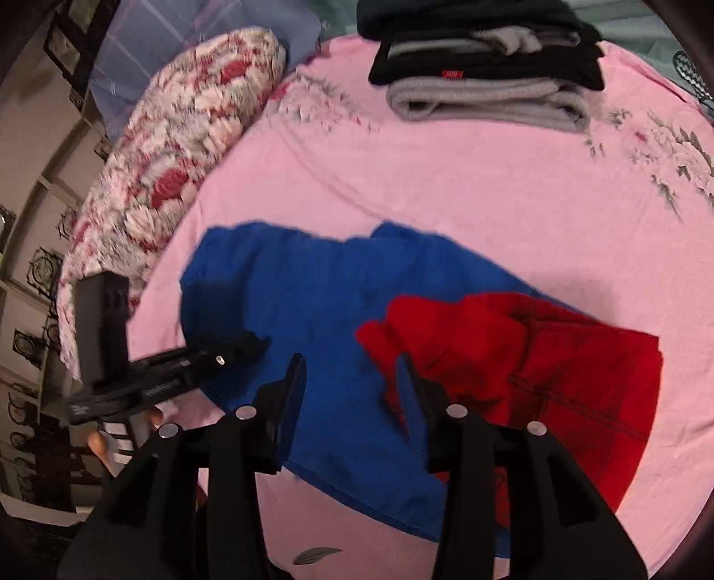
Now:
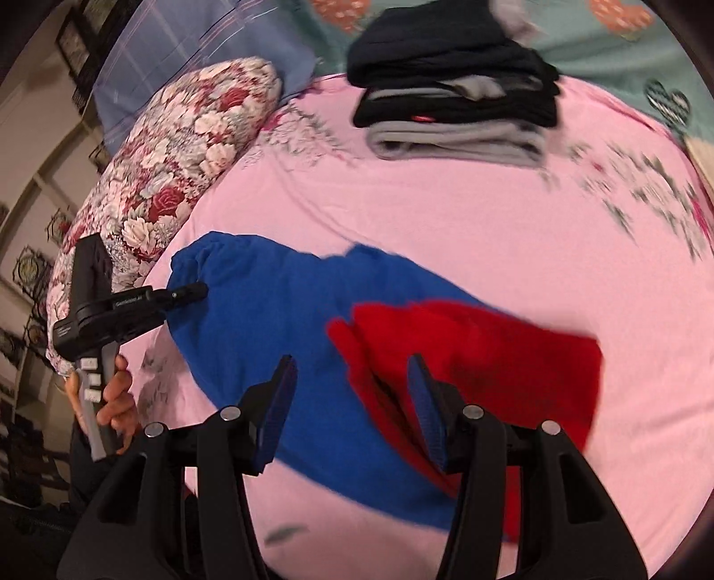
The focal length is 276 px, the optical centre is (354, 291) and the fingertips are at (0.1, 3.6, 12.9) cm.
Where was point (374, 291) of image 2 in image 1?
[409, 279]
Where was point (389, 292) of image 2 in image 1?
[428, 280]
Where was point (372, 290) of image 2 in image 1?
[407, 279]
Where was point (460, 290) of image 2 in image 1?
[509, 274]
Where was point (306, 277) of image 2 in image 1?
[327, 267]
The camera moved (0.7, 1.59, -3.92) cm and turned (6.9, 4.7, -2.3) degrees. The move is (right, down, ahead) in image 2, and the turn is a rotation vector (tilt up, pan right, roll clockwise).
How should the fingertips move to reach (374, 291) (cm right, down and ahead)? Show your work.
Match in image 1: (409, 279)
Lens distortion: small
Without the rotation = (409, 279) rotated by (-6.9, -4.7, 2.3) degrees = (386, 314)
Parallax in y = 314 - 291 = 23 px
Pixels from centre = 314 - 291 = 23 px
Depth = (focal length * move down - pixels from centre * move ahead) / parallax = (276 * 1.59 - 23 * (-3.92)) / 23 = (438.84 - (-90.16)) / 23 = 529 / 23 = 23.0 cm
Right of the camera = (x - centre x) * depth / focal length = (374 - 354) * 23.0 / 276 = 1.7 cm
Down from the camera = (y - centre y) * depth / focal length = (291 - 291) * 23.0 / 276 = 0.0 cm
Offset = (right, down, depth) - fingertips = (1.7, 0.0, 23.0) - (0.1, 3.6, 12.9) = (1.6, -3.6, 10.1) cm
Is that point where the fingertips would close? no
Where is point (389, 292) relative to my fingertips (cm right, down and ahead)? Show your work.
Match in image 1: (428, 280)
Lens distortion: small
Without the rotation = (428, 280) rotated by (-6.9, -4.7, 2.3) degrees = (404, 316)
Parallax in y = 316 - 292 = 24 px
Pixels from centre = 316 - 291 = 25 px
Depth = (focal length * move down - pixels from centre * move ahead) / parallax = (276 * 1.59 - 25 * (-3.92)) / 24 = (438.84 - (-98)) / 24 = 536.84 / 24 = 22.4 cm
Right of the camera = (x - centre x) * depth / focal length = (389 - 354) * 22.4 / 276 = 2.8 cm
Down from the camera = (y - centre y) * depth / focal length = (292 - 291) * 22.4 / 276 = 0.1 cm
Offset = (right, down, depth) - fingertips = (2.8, 0.1, 22.4) - (0.1, 3.6, 12.9) = (2.7, -3.5, 9.5) cm
Is that point where the fingertips would close? no
